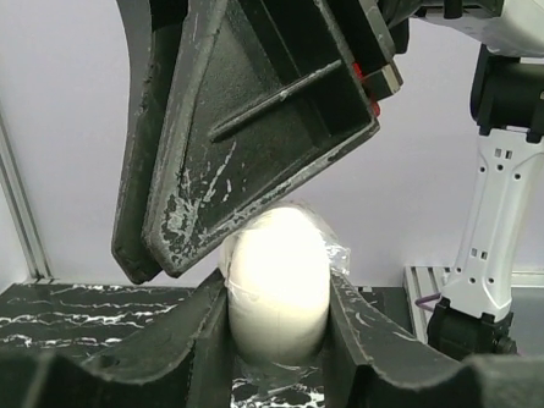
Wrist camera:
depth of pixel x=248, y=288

10.6 cm, roughly.

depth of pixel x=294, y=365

10.9 cm, roughly.

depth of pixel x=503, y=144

45.7 cm, roughly.

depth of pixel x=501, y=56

44.5 cm, roughly.

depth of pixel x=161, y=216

11.3 cm, roughly.

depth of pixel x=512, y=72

44.2 cm, roughly.

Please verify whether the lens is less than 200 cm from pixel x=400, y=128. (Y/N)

Y

